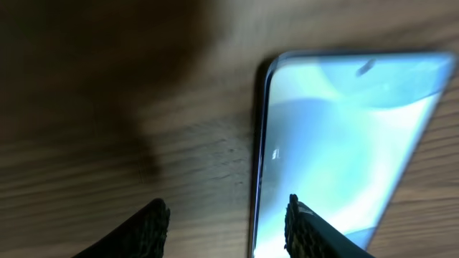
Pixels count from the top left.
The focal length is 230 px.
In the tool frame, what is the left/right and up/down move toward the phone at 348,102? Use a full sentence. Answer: Move the gripper 4.9 centimeters to the right and 4.0 centimeters up.
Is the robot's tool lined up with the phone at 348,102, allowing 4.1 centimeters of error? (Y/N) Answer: N.
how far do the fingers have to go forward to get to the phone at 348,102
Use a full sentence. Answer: In the gripper's forward direction, the gap from the tips to the phone at 348,102 measures 2.0 centimeters.
